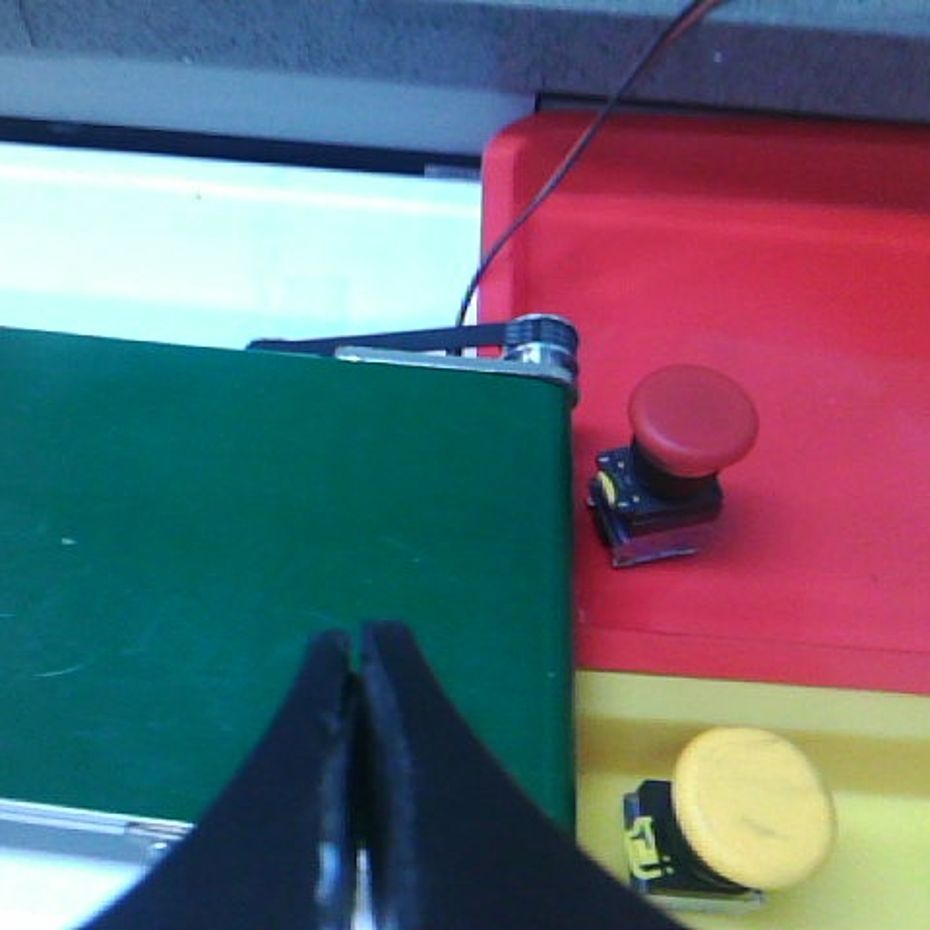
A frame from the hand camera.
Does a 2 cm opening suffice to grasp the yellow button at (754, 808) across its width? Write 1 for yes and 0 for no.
0

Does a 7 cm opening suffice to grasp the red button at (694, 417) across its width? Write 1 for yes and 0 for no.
1

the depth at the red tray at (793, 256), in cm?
42.6

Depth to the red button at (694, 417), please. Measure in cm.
28.8

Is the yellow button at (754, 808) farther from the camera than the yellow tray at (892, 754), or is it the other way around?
yellow tray

